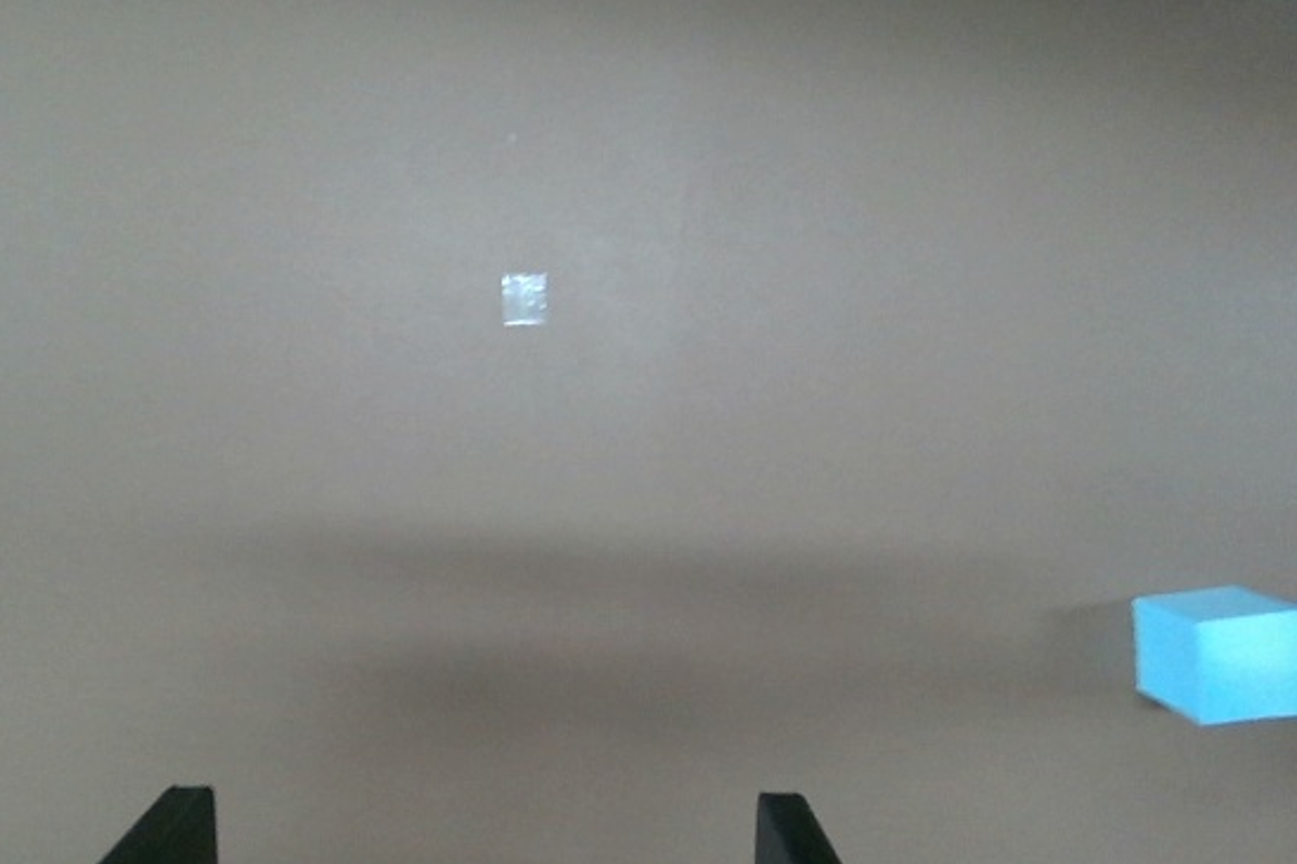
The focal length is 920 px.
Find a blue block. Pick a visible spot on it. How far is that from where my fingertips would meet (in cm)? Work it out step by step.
Where the fingertips would meet: pixel (489, 809), depth ~ 16.4 cm
Blue block: pixel (1220, 654), depth ~ 51.7 cm
Ahead = object depth - fingertip depth = 51.7 - 16.4 = 35.3 cm
Right of the fingertips ~ 39.4 cm
Down from the fingertips ~ 4.7 cm
Straight-line distance = sqrt(ahead**2 + right**2 + down**2) = sqrt(35.3**2 + 39.4**2 + 4.7**2) = 53.1 cm
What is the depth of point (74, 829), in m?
0.58
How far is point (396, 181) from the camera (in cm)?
53.8
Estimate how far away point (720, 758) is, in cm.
57.1
